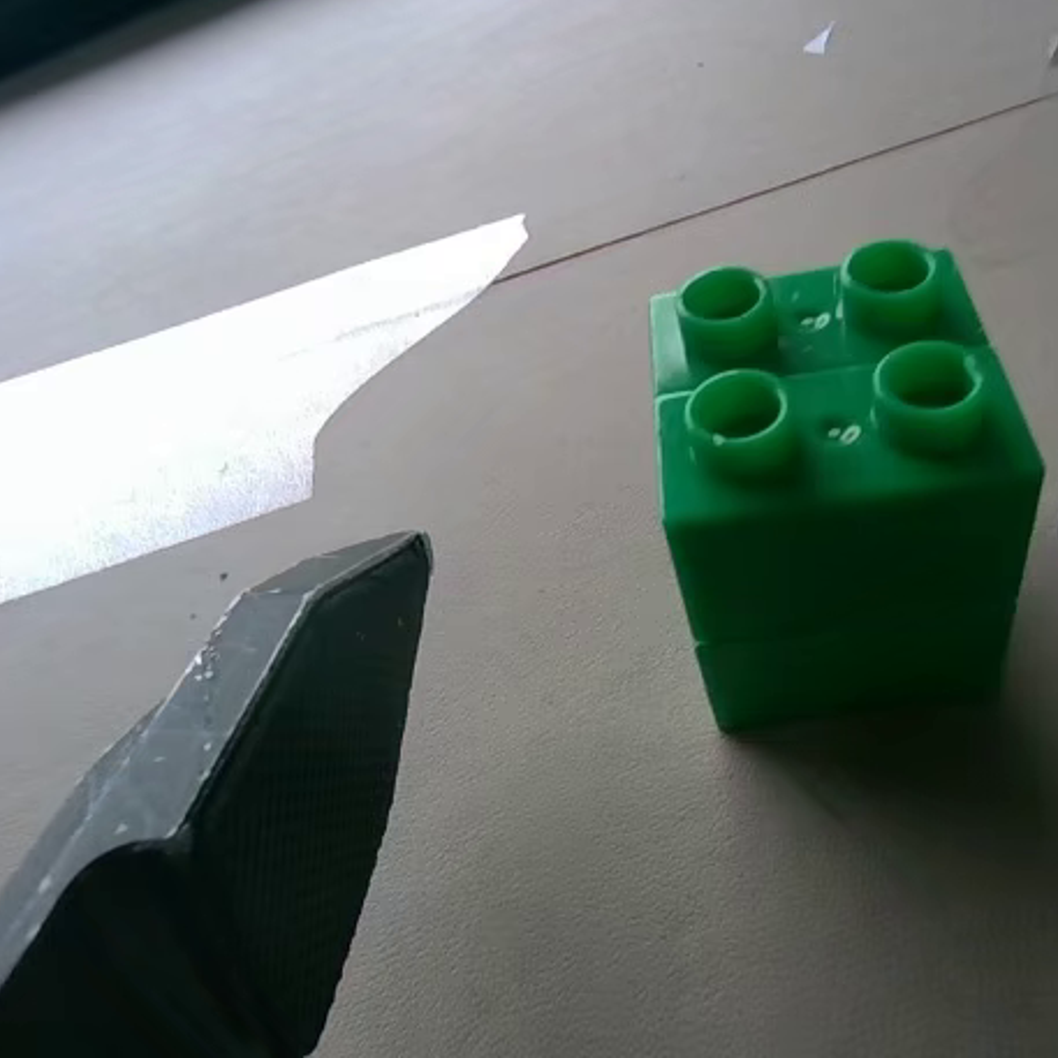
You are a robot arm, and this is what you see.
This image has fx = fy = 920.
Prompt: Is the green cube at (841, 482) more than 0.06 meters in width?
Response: Nope

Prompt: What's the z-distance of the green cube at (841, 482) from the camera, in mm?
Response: 79 millimeters

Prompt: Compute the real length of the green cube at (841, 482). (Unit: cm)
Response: 4.8 centimeters

